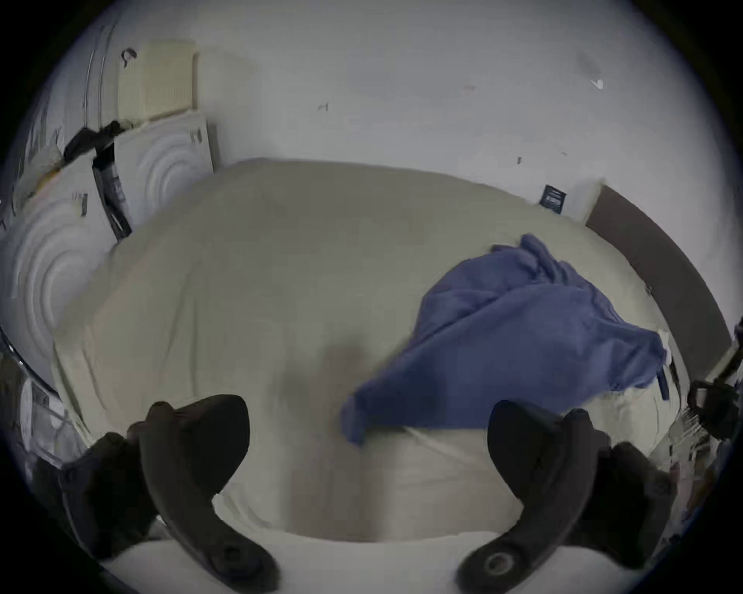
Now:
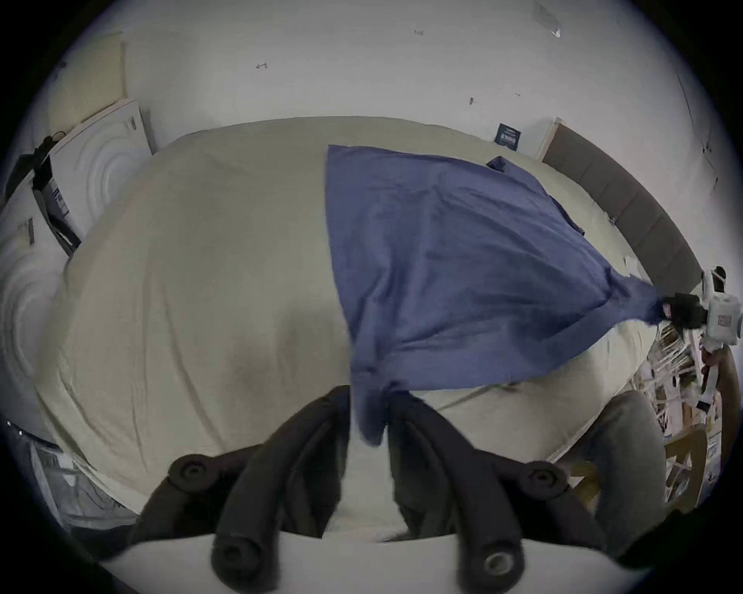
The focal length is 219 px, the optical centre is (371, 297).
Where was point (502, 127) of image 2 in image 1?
[547, 188]
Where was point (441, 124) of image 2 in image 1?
[488, 183]
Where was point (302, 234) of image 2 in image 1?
[331, 291]
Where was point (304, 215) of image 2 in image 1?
[336, 271]
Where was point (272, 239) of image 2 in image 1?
[303, 291]
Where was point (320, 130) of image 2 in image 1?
[370, 180]
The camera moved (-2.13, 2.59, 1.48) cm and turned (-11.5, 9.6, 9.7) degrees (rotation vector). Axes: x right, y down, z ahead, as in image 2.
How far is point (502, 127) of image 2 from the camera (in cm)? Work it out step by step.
Same point in image 1: (547, 188)
Lens distortion: too large to triangulate
Depth by eye ≈ 83.5 cm
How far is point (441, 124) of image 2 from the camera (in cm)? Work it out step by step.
Same point in image 1: (488, 183)
Lens distortion: too large to triangulate
Depth by eye ≈ 84.0 cm
